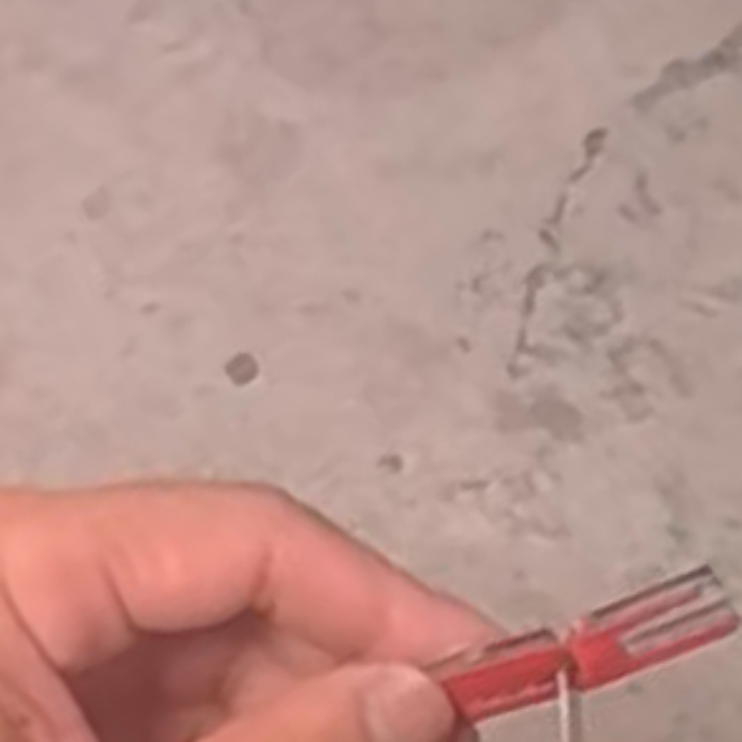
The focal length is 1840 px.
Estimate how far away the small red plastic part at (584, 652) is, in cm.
28.0
